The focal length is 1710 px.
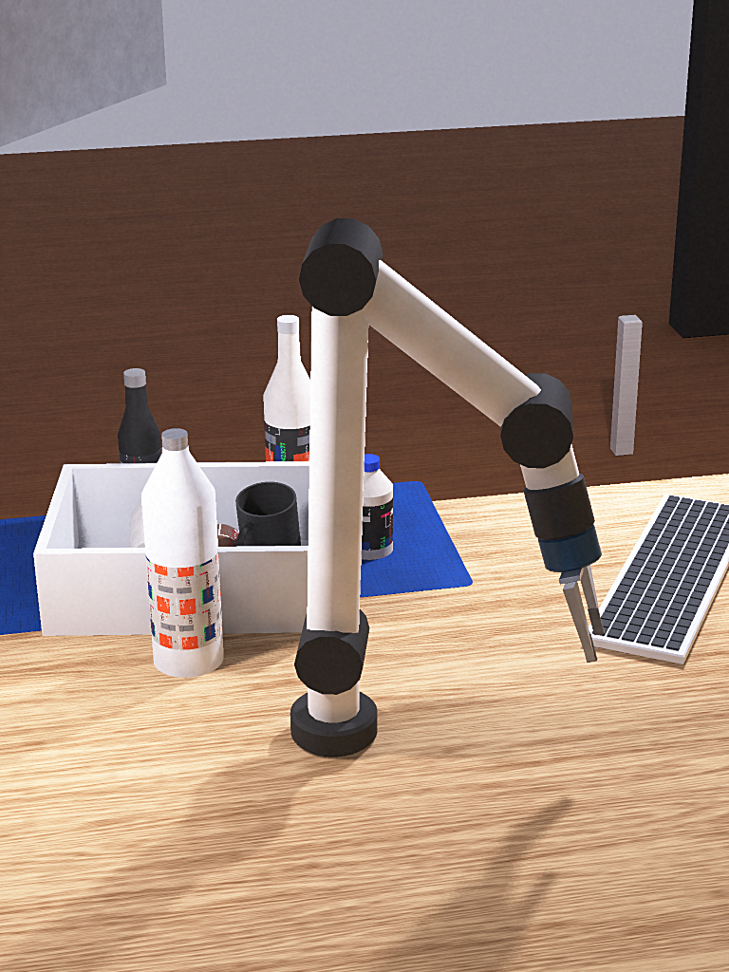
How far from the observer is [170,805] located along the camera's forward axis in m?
1.88

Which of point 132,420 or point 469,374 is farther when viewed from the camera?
point 132,420

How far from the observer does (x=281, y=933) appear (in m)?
1.69

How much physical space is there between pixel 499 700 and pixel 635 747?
180 millimetres

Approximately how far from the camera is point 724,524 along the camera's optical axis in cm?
242.8

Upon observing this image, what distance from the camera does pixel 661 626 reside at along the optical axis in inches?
85.62

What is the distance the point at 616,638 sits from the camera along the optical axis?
2.15 meters

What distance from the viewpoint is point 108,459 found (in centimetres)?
407.3

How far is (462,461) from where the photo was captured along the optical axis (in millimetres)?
4049

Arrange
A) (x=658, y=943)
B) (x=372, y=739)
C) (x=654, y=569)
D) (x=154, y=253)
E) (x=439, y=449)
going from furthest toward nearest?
(x=154, y=253) > (x=439, y=449) > (x=654, y=569) > (x=372, y=739) > (x=658, y=943)

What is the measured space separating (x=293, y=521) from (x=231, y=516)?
0.18 m

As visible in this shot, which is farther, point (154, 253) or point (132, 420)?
point (154, 253)

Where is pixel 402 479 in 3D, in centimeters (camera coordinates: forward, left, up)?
(396.4, -8.9, 1.4)

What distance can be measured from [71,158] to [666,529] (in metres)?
4.52

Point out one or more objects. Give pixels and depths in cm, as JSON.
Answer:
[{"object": "keyboard", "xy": [667, 581], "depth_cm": 227.7}, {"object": "mug", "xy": [268, 515], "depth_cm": 221.4}]

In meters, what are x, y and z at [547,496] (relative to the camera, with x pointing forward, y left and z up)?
(1.844, -0.198, -0.012)

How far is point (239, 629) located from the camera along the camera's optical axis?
219.6cm

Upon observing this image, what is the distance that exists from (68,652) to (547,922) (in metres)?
0.76
